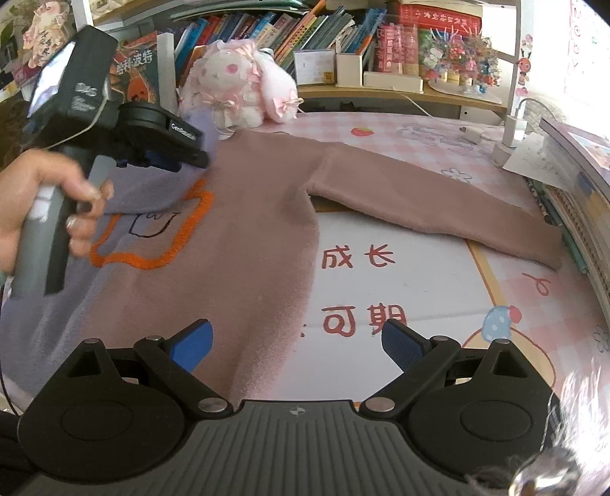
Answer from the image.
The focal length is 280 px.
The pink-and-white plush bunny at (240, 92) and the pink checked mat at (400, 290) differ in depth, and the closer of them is the pink checked mat.
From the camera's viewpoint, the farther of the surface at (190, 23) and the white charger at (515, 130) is the surface at (190, 23).
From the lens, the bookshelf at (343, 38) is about 46.2 centimetres away.
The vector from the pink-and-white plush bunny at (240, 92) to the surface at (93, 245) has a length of 33.6 centimetres.
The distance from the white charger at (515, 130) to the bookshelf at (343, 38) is 38.5 centimetres.
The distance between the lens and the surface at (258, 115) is 45.1 centimetres.
